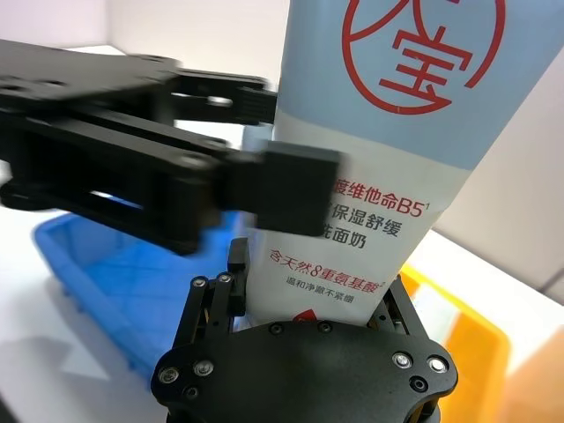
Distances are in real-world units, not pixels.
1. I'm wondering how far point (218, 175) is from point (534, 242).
I get 50.8 centimeters.
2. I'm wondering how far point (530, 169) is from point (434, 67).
I get 43.5 centimeters.
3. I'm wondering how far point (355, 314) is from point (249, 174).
I get 6.7 centimeters.
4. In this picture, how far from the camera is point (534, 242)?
Roughly 45.4 centimeters from the viewpoint.
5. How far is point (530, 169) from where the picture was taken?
Approximately 41.5 centimeters.
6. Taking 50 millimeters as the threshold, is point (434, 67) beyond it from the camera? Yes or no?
Yes.
